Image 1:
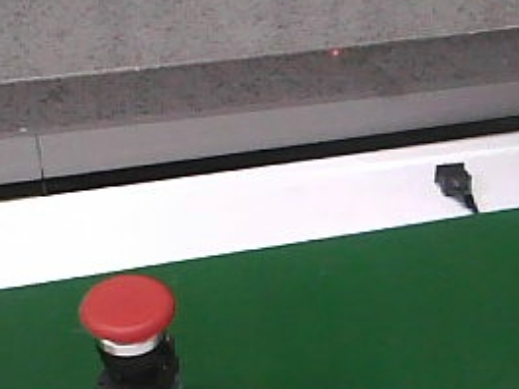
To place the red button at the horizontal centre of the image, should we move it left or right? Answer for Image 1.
right
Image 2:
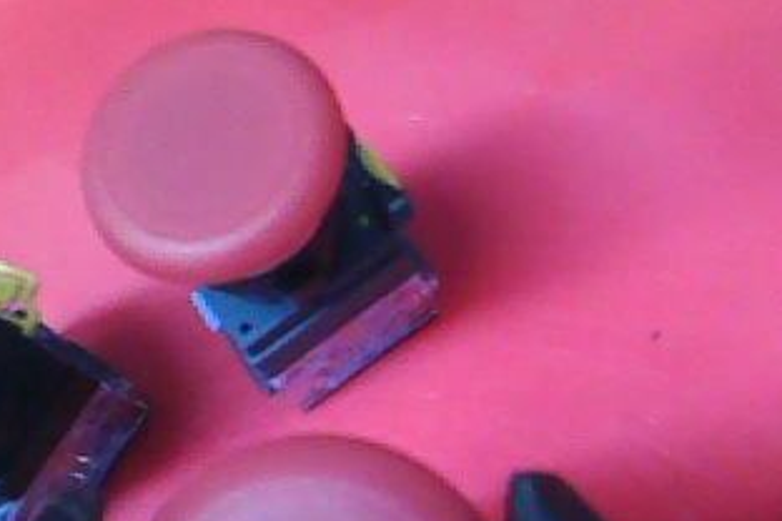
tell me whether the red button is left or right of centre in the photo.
left
